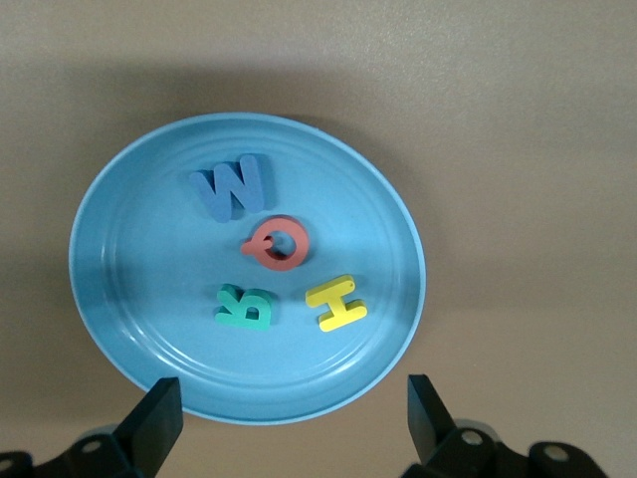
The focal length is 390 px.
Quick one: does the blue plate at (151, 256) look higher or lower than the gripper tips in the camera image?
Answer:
higher
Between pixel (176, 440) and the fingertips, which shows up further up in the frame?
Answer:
the fingertips
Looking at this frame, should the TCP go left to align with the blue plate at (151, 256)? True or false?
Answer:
true
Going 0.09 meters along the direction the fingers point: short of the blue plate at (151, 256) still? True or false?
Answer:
false
